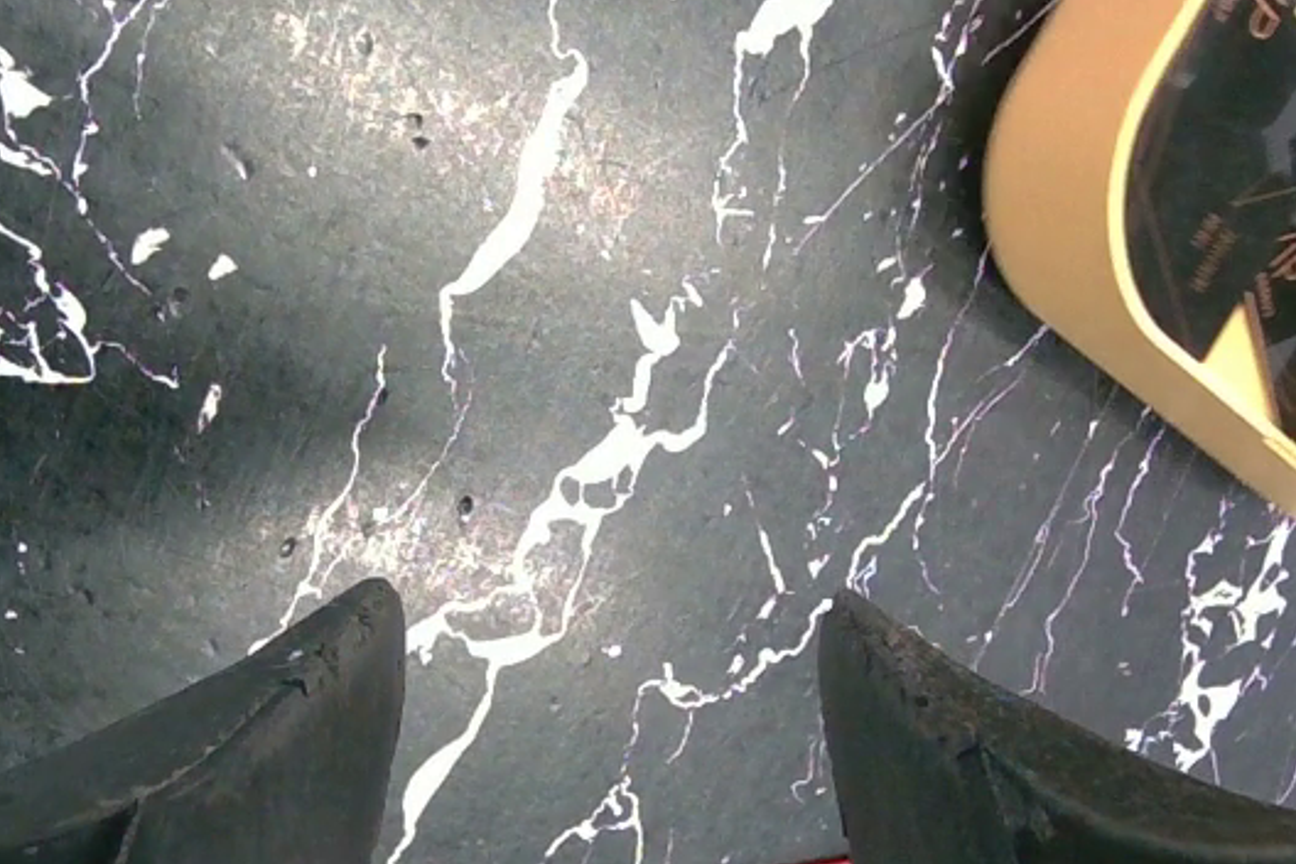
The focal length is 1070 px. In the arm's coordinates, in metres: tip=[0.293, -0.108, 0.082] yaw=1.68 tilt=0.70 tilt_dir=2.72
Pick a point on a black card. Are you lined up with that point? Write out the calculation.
Black card: at (1289, 42)
Spot straight below the gripper: (477, 472)
Error right in the picture: about 0.171 m
Error up in the picture: about 0.084 m
Picture right, in the arm's axes = (cos(yaw), sin(yaw)) = (cos(1.68), sin(1.68)) = (-0.109, 0.994)
Picture up, in the arm's axes = (-sin(yaw), cos(yaw)) = (-0.994, -0.109)
Move = error right * picture right + error up * picture up = 0.171 * (-0.109, 0.994) + 0.084 * (-0.994, -0.109) = (-0.102, 0.161) m
New position = tip + move = (0.293, -0.108) + (-0.102, 0.161) = (0.191, 0.053) m
Length of the move = sqrt((-0.102)^2 + 0.161^2) = 0.191 m
Lined up (within 0.02 m)? 0.191 >= 0.02, so no
